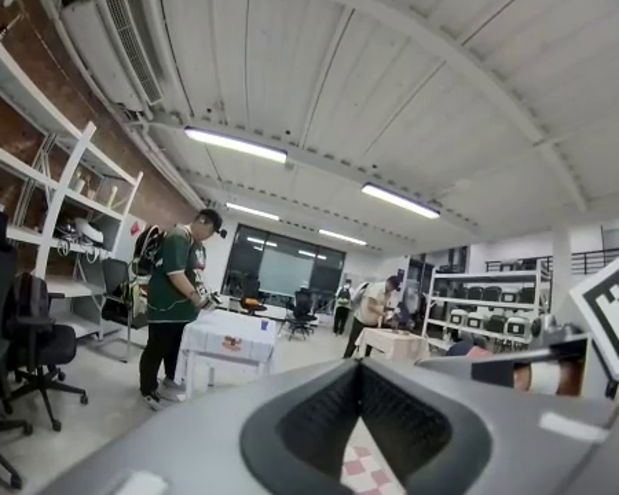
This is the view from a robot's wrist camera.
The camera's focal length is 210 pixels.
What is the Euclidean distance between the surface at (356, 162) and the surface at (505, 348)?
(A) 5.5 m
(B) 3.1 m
(B) 3.1 m
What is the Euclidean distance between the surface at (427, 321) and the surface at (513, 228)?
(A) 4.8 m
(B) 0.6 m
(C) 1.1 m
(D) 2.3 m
(D) 2.3 m
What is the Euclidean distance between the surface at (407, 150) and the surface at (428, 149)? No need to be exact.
0.2 m
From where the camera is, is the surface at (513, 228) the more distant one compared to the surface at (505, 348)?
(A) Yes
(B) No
(A) Yes
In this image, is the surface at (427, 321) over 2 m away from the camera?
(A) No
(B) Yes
(B) Yes
